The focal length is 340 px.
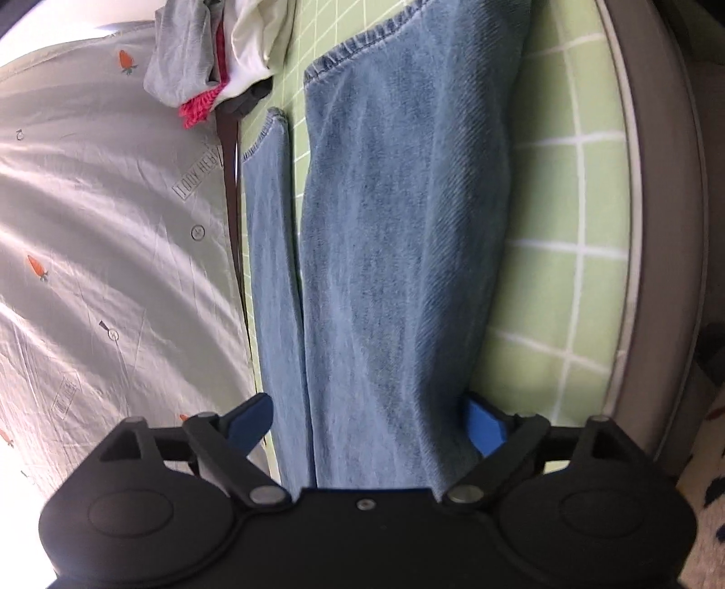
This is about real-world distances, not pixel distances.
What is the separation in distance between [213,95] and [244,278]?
34.1 centimetres

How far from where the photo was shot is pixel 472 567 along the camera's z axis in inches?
1.46

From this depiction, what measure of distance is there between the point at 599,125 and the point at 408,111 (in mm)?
100

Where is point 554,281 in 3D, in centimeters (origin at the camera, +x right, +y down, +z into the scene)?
(6.6, -1.0, 10.6)

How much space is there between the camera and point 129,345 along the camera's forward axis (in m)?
0.54

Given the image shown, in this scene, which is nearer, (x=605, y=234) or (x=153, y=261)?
(x=605, y=234)

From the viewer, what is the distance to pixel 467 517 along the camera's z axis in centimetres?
4.8

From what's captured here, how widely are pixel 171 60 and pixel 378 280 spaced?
435mm

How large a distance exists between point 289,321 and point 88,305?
1.527 ft

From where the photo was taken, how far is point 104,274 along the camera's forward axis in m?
0.48

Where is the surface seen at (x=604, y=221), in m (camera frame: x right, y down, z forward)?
(0.074, -0.028, 0.085)

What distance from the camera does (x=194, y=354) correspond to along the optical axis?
0.61m

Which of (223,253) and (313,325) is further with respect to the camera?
(223,253)

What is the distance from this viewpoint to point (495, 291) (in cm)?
13.0

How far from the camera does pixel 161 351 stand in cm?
57.4

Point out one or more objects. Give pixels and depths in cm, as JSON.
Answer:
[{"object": "grey carrot-print sheet", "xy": [91, 245], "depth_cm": 45.1}]

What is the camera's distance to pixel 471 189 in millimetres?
105

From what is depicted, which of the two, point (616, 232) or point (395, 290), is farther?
point (395, 290)
